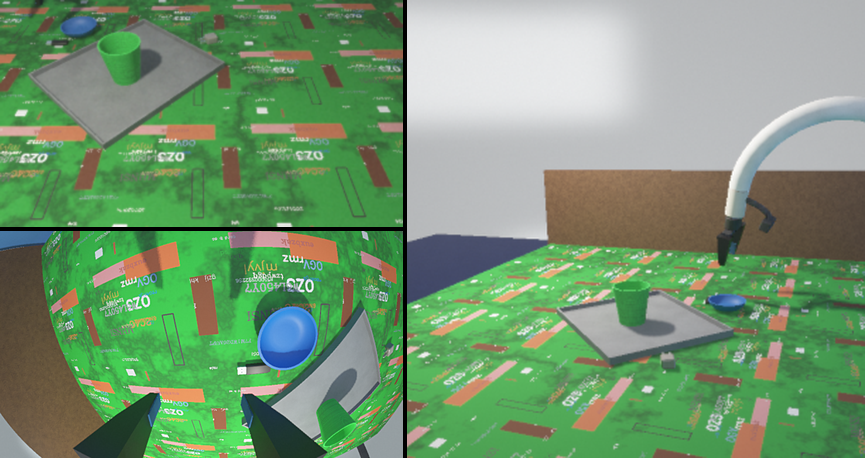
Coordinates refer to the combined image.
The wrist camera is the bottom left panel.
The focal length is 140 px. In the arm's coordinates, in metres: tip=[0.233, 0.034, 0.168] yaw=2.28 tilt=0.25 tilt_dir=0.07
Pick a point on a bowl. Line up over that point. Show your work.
Bowl: at (287, 338)
Spot straight below the gripper: (211, 351)
Error right in the image: about 0.102 m
Error up in the image: about 0.030 m
Image right, in the arm's axes = (cos(yaw), sin(yaw)) = (cos(2.28), sin(2.28)) = (-0.651, 0.759)
Image up, in the arm's axes = (-sin(yaw), cos(yaw)) = (-0.759, -0.651)
Move = error right * image right + error up * image up = 0.102 * (-0.651, 0.759) + 0.030 * (-0.759, -0.651) = (-0.089, 0.058) m
Goal = tip + move = (0.233, 0.034) + (-0.089, 0.058) = (0.144, 0.092) m
Distance to move = sqrt((-0.089)^2 + 0.058^2) = 0.106 m
Lined up to begin with (within 0.02 m)? 0.106 >= 0.02, so no
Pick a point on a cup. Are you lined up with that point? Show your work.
Cup: at (334, 422)
Spot straight below the gripper: (211, 351)
Error right in the image: about 0.236 m
Error up in the image: about -0.095 m
Image right, in the arm's axes = (cos(yaw), sin(yaw)) = (cos(2.28), sin(2.28)) = (-0.651, 0.759)
Image up, in the arm's axes = (-sin(yaw), cos(yaw)) = (-0.759, -0.651)
Move = error right * image right + error up * image up = 0.236 * (-0.651, 0.759) + (-0.095) * (-0.759, -0.651) = (-0.082, 0.241) m
Goal = tip + move = (0.233, 0.034) + (-0.082, 0.241) = (0.151, 0.275) m
Distance to move = sqrt((-0.082)^2 + 0.241^2) = 0.255 m
Lined up (within 0.02 m)? 0.255 >= 0.02, so no
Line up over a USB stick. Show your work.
USB stick: at (254, 368)
Spot straight below the gripper: (211, 351)
Error right in the image: about 0.062 m
Error up in the image: about -0.019 m
Image right, in the arm's axes = (cos(yaw), sin(yaw)) = (cos(2.28), sin(2.28)) = (-0.651, 0.759)
Image up, in the arm's axes = (-sin(yaw), cos(yaw)) = (-0.759, -0.651)
Move = error right * image right + error up * image up = 0.062 * (-0.651, 0.759) + (-0.019) * (-0.759, -0.651) = (-0.026, 0.059) m
Goal = tip + move = (0.233, 0.034) + (-0.026, 0.059) = (0.207, 0.093) m
Distance to move = sqrt((-0.026)^2 + 0.059^2) = 0.064 m
Lined up to begin with (within 0.02 m)? 0.064 >= 0.02, so no
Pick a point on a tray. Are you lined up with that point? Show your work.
Tray: at (333, 378)
Spot straight below the gripper: (211, 351)
Error right in the image: about 0.230 m
Error up in the image: about -0.037 m
Image right, in the arm's axes = (cos(yaw), sin(yaw)) = (cos(2.28), sin(2.28)) = (-0.651, 0.759)
Image up, in the arm's axes = (-sin(yaw), cos(yaw)) = (-0.759, -0.651)
Move = error right * image right + error up * image up = 0.230 * (-0.651, 0.759) + (-0.037) * (-0.759, -0.651) = (-0.122, 0.199) m
Goal = tip + move = (0.233, 0.034) + (-0.122, 0.199) = (0.111, 0.233) m
Distance to move = sqrt((-0.122)^2 + 0.199^2) = 0.233 m
Lined up (within 0.02 m)? 0.233 >= 0.02, so no
